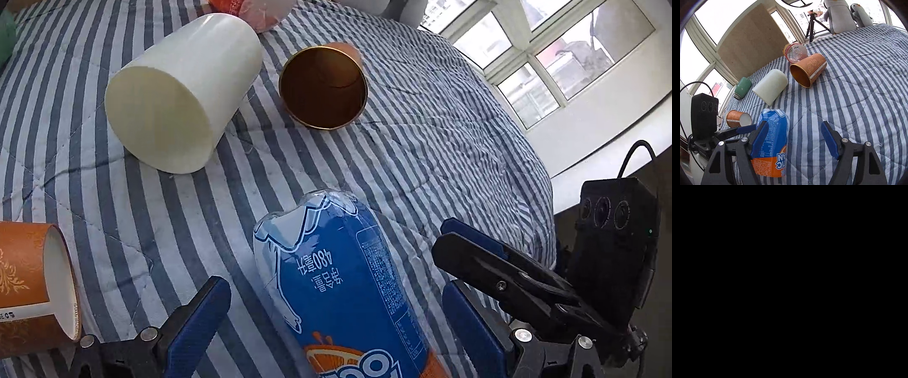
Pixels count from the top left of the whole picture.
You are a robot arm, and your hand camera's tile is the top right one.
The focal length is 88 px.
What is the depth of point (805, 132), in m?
0.16
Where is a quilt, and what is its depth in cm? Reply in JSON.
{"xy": [858, 85], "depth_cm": 15.2}
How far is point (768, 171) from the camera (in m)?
0.09
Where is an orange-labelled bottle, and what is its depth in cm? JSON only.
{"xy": [796, 53], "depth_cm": 28.9}
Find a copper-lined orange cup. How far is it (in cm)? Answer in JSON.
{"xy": [808, 71], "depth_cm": 18.2}
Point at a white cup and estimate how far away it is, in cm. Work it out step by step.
Pixel: (771, 86)
Endpoints: (762, 77), (780, 93)
Size in pixels = √((780 - 762)² + (93 - 77)²) = 24 px
Real size ≈ 6.8 cm
Distance = focal length × real size / size in pixels = 88 × 6.8 / 24 = 24.9 cm
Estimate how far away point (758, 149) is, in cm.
7.1
